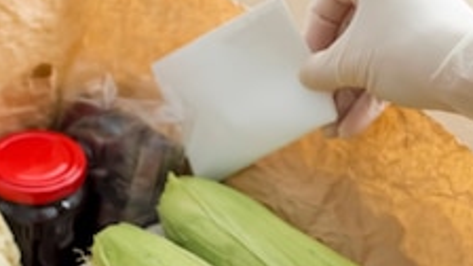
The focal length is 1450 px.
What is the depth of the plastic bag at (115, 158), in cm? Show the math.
Endpoints: (107, 77), (144, 227)
Physical size ≈ 11.2 cm
Apparent size = √((144 − 107)² + (227 − 77)²) = 154 px
Depth = focal length × physical size / apparent size = 1450 × 11.2 / 154 = 105.5 cm
